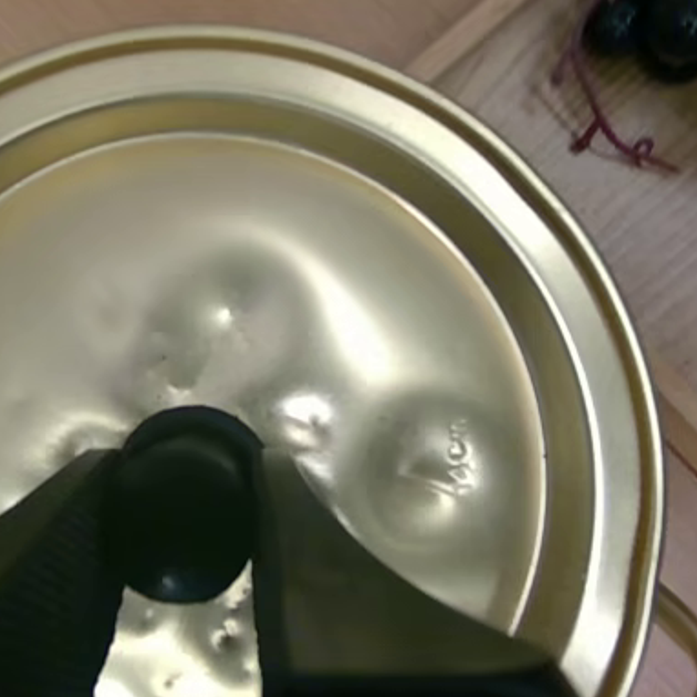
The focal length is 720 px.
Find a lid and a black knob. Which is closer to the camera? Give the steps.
Lid: pixel (269, 285), depth ≈ 14.6 cm
Black knob: pixel (183, 458), depth ≈ 11.6 cm
Comparison: 11.6 < 14.6
Closer: black knob
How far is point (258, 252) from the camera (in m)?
0.146
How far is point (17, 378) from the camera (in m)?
0.146
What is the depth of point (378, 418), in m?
0.146
